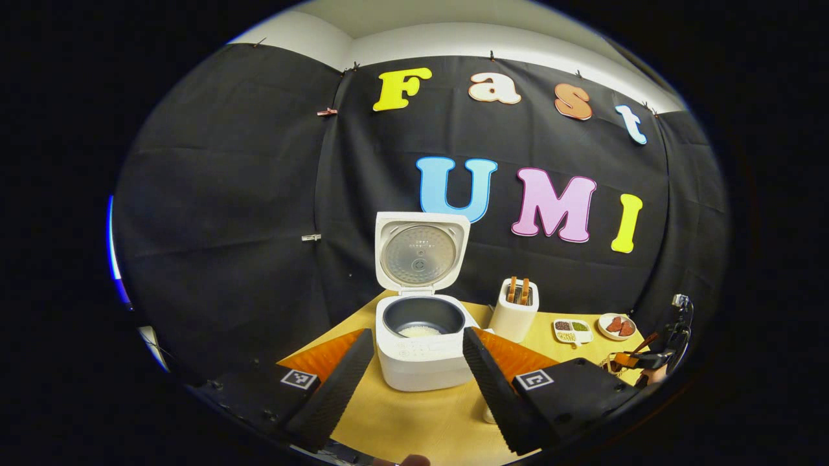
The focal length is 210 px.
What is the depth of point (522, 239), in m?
0.764
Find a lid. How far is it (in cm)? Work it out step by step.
Pixel: (421, 238)
Edge pixels: (375, 250), (464, 255)
Span in pixels = sqrt((464 - 375)^2 + (255 - 250)^2) = 89 px
Physical span: about 24.7 cm
Depth = focal length * physical span / span in pixels = 210 * 24.7 / 89 = 58.3 cm
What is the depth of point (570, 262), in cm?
70.5
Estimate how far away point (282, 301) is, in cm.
80.9
